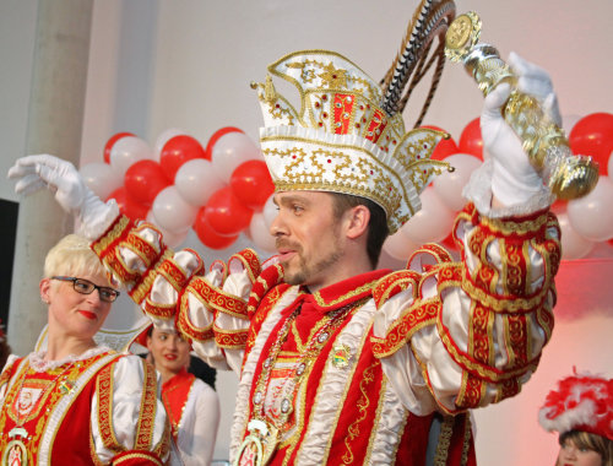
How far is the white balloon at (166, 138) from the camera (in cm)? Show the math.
Endpoints: (154, 159), (183, 130)
Actual size: about 29.1 cm
Size in the image = sqrt((183 - 154)^2 + (159 - 130)^2) = 41 px
Focal length: about 870 px
Depth = focal length * actual size / size in the image = 870 * 29.1 / 41 = 617.5 cm
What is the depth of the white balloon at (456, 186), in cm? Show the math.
Endpoints: (474, 156), (451, 211)
Actual size: about 30.8 cm
Size in the image = sqrt((474 - 451)^2 + (211 - 156)^2) = 60 px
Depth = focal length * actual size / size in the image = 870 * 30.8 / 60 = 446.6 cm
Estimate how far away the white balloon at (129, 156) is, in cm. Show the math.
Endpoints: (110, 165), (146, 142)
Actual size: about 31.3 cm
Size in the image = sqrt((146 - 110)^2 + (165 - 142)^2) = 43 px
Depth = focal length * actual size / size in the image = 870 * 31.3 / 43 = 633.3 cm
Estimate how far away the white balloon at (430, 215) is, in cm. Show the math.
Endpoints: (434, 188), (406, 236)
Actual size: about 29.2 cm
Size in the image = sqrt((434 - 406)^2 + (236 - 188)^2) = 56 px
Depth = focal length * actual size / size in the image = 870 * 29.2 / 56 = 453.6 cm
